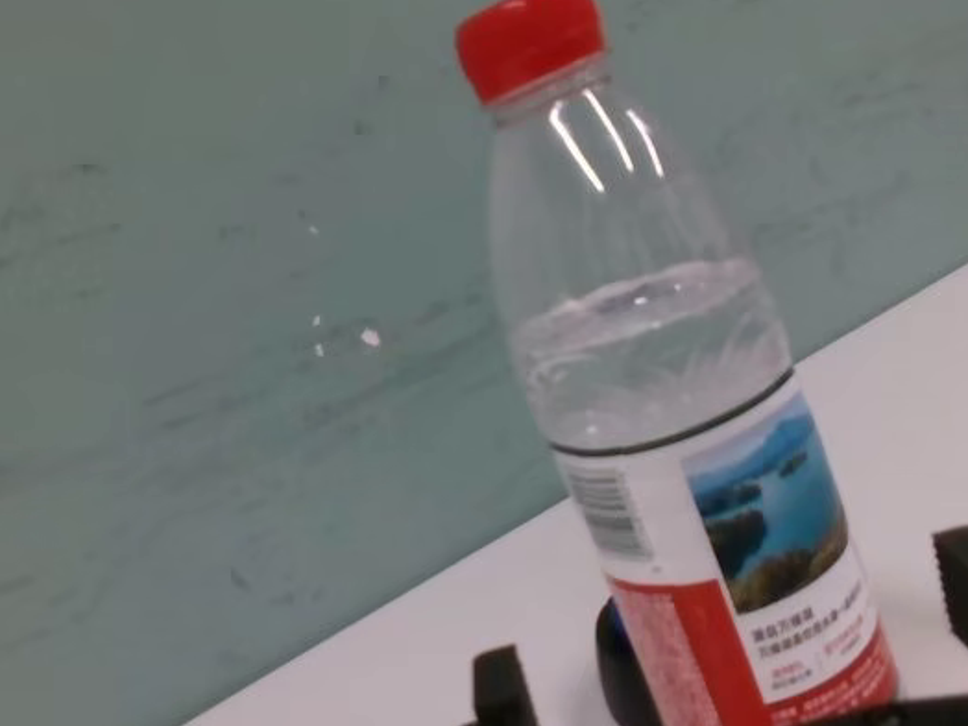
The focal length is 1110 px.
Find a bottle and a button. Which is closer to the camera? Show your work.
Bottle: pixel (669, 383), depth ~ 24.6 cm
Button: pixel (623, 678), depth ~ 36.2 cm
Compare the depths: 24.6 < 36.2
Closer: bottle
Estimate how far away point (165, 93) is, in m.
0.487
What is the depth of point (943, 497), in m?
0.449
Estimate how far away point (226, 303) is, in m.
0.507
